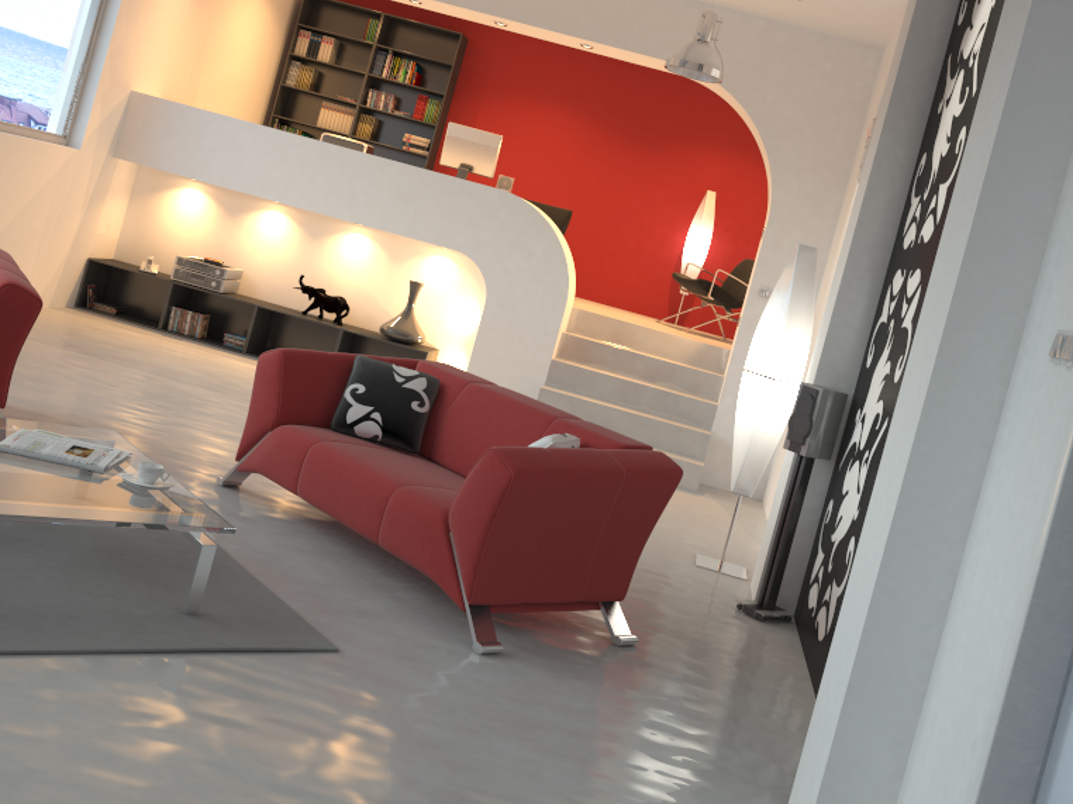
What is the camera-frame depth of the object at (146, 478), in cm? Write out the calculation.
Edges: (122, 471), (175, 482)
True size parallel to the image plane: about 18.2 cm
Size in pixels = sqrt((175 - 122)^2 + (482 - 471)^2) = 54 px
Focal length: about 1250 px
Distance = focal length * true size / size in pixels = 1250 * 18.2 / 54 = 421.3 cm
